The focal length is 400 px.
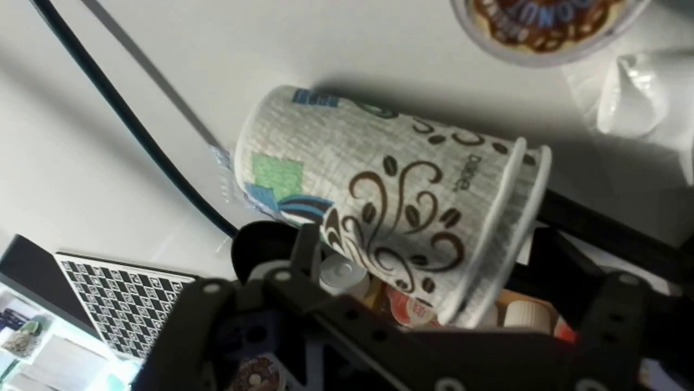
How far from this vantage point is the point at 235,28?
0.659ft

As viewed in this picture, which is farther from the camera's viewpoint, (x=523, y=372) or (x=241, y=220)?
(x=241, y=220)

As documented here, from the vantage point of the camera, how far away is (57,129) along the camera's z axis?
13.39 inches

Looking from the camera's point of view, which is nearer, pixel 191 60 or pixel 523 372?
pixel 523 372

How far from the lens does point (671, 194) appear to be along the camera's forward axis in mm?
183

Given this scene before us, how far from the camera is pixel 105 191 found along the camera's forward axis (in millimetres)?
393

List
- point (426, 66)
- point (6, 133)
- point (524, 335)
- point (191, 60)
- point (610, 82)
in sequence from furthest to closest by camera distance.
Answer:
point (6, 133) → point (191, 60) → point (426, 66) → point (610, 82) → point (524, 335)

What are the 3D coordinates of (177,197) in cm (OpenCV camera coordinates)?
(-15.2, 0.1, 35.0)

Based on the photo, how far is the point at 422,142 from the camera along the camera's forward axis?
15.3cm

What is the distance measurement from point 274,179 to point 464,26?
0.327ft

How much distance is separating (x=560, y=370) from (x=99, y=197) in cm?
44.9

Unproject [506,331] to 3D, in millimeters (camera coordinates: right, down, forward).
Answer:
(38, 33, 97)

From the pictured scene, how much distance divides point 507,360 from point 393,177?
0.078 metres

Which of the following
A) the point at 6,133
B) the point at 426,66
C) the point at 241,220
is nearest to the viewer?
the point at 426,66

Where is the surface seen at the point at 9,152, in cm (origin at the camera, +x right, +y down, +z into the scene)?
(-35.4, -4.6, 41.4)

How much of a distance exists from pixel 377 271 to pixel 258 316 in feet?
0.210

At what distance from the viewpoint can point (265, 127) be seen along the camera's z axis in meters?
0.178

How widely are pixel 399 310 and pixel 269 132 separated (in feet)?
0.562

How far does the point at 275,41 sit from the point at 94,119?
7.64 inches

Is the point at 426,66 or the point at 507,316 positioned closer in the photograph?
the point at 426,66

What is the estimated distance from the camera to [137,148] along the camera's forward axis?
12.43 inches

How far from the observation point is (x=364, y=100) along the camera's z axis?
20.6cm

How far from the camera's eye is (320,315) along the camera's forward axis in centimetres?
9.1
